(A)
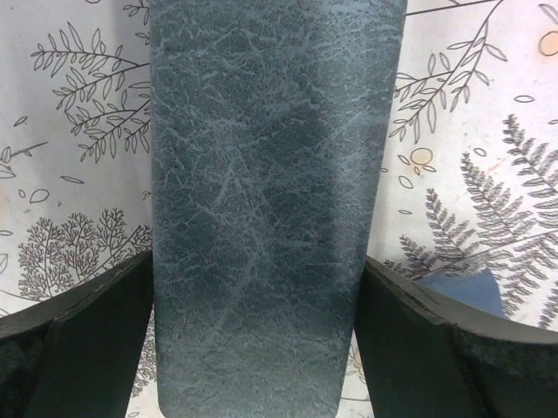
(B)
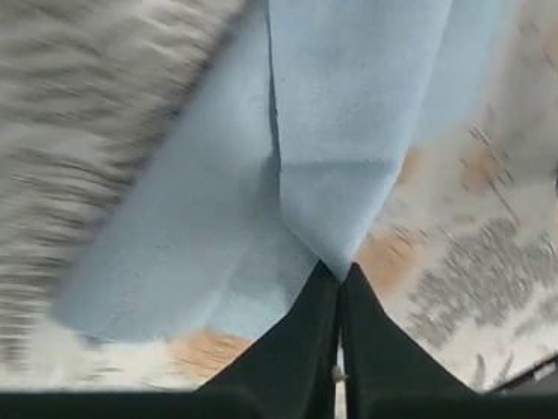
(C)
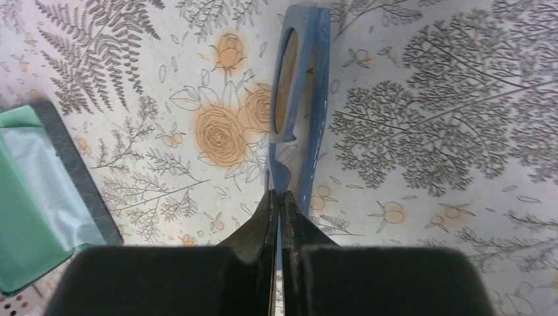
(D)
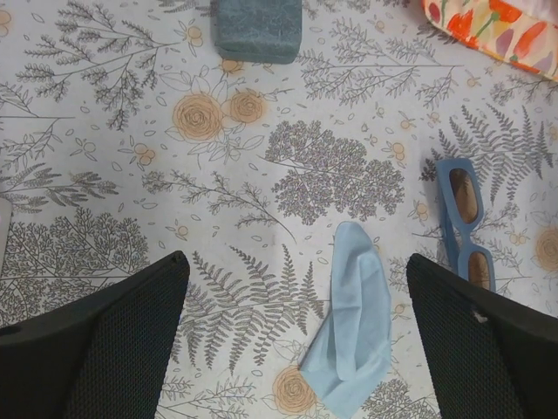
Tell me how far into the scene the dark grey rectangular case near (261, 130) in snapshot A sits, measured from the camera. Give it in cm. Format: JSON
{"estimate_cm": 10.1}

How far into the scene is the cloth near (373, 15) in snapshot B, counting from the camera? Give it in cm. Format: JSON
{"estimate_cm": 12.8}

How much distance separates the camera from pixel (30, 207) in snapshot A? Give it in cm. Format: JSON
{"estimate_cm": 13.7}

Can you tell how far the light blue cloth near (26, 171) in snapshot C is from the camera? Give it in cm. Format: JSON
{"estimate_cm": 27.0}

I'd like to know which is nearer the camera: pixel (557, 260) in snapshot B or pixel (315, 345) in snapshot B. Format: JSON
{"estimate": "pixel (315, 345) in snapshot B"}

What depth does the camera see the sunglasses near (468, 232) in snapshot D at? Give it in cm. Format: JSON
{"estimate_cm": 31.5}

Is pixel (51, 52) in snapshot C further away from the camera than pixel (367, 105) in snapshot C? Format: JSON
{"estimate": true}

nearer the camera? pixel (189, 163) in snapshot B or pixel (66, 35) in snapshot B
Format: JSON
{"estimate": "pixel (66, 35) in snapshot B"}

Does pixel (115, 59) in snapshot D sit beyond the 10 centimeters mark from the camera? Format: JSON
{"estimate": true}

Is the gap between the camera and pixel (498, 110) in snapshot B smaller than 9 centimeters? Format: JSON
{"estimate": false}

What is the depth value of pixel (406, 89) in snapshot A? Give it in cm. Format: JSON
{"estimate_cm": 13.7}

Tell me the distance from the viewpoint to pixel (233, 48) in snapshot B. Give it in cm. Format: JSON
{"estimate_cm": 12.2}

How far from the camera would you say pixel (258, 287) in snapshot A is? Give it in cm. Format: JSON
{"estimate_cm": 11.6}

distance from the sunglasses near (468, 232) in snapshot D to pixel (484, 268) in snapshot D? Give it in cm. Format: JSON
{"estimate_cm": 3.8}

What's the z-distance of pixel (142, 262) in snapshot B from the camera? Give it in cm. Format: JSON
{"estimate_cm": 14.2}

